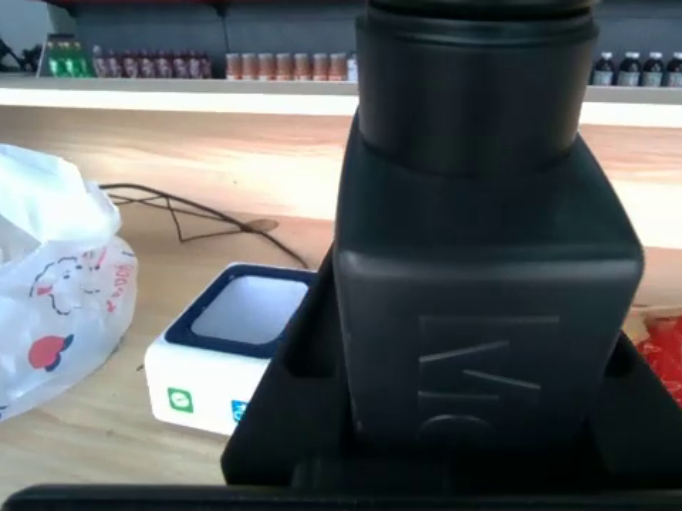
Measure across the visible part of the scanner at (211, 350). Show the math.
Physical size ≈ 12.2 cm
Edge pixels: (173, 424), (256, 264)
Size in the image = √((256 - 173)² + (424 - 264)²) = 180 px
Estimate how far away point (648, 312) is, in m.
0.302
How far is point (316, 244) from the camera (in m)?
0.558
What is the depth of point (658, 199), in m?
0.499
